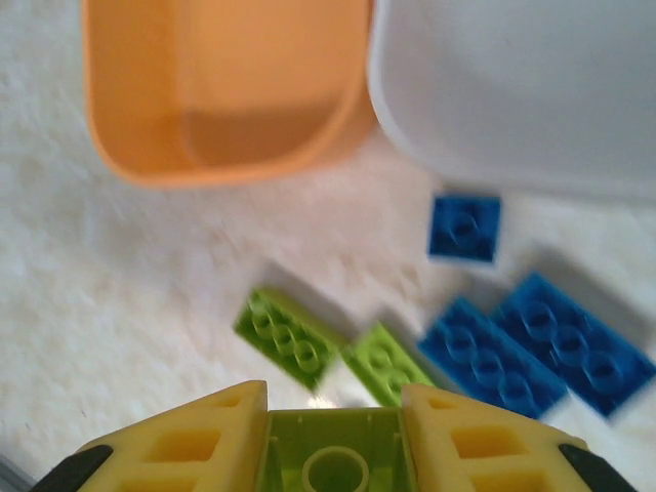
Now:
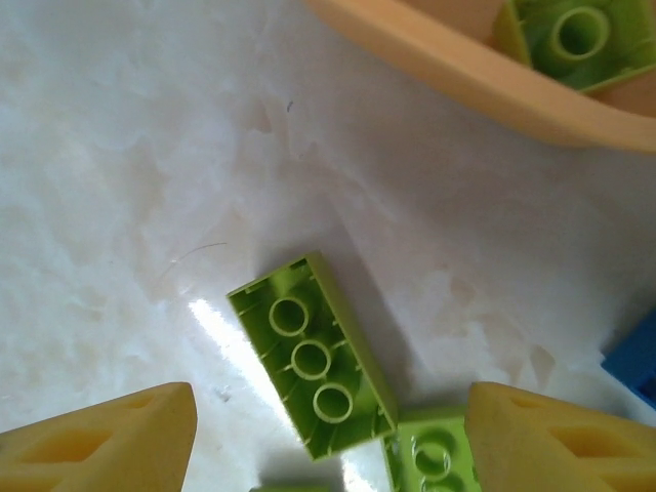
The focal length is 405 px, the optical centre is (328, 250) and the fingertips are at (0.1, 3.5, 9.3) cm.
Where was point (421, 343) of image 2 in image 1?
[345, 299]
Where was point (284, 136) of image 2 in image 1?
[228, 240]
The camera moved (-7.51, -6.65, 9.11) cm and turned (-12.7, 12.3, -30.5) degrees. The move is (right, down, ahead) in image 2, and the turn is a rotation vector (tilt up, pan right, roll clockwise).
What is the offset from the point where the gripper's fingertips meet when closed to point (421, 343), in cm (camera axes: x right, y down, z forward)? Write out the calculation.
In image 1: (345, 299)
Lens distortion: small
Corrected for the turn = (345, 299) rotated by (12.7, -12.3, 30.5) degrees = (257, 192)
Shift in x = 257 − 421 = -164 px
Pixels from centre = 257 − 328 = -71 px
Depth = (focal length × move right − pixels from centre × move ahead) / shift = (405 × (-7.51) − (-71) × 9.11) / (-164) = (-3041.55 − (-646.81)) / (-164) = -2394.74 / (-164) = 14.6 cm
Right of the camera = (x − centre x) × depth / focal length = (421 − 328) × 14.6 / 405 = 3.4 cm
Down from the camera = (y − centre y) × depth / focal length = (343 − 250) × 14.6 / 405 = 3.4 cm
Offset = (right, down, depth) − fingertips = (3.4, 3.4, 14.6) − (0.1, 3.5, 9.3) = (3.3, -0.1, 5.3) cm
Between the fingers? no
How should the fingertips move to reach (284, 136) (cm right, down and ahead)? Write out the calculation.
In image 1: (228, 240)
Lens distortion: small
Corrected for the turn = (228, 240) rotated by (12.7, -12.3, 30.5) degrees = (173, 66)
Shift in x = 173 − 284 = -111 px
Pixels from centre = 173 − 328 = -155 px
Depth = (focal length × move right − pixels from centre × move ahead) / shift = (405 × (-7.51) − (-155) × 9.11) / (-111) = (-3041.55 − (-1412.05)) / (-111) = -1629.5 / (-111) = 14.7 cm
Right of the camera = (x − centre x) × depth / focal length = (284 − 328) × 14.7 / 405 = -1.6 cm
Down from the camera = (y − centre y) × depth / focal length = (136 − 250) × 14.7 / 405 = -4.1 cm
Offset = (right, down, depth) − fingertips = (-1.6, -4.1, 14.7) − (0.1, 3.5, 9.3) = (-1.7, -7.6, 5.4) cm
Between the fingers? no
